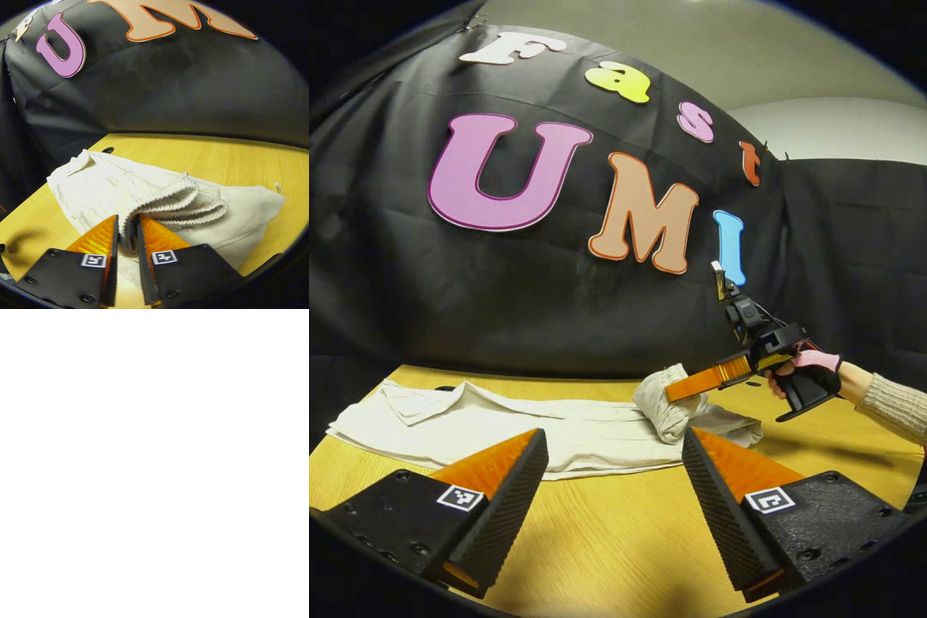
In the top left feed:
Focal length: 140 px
- How far is the point at (233, 166) from me, looking through this camera?
- ~287 mm
- distance camera the point at (137, 68)
- ~290 mm
- Find which of the point at (64, 179) and the point at (209, 205) lies farther from the camera.
- the point at (64, 179)
- What's the range from the camera to the gathered waist near (174, 199)?
- ~143 mm
- For this image, determine the depth of the point at (214, 214).
- ~167 mm
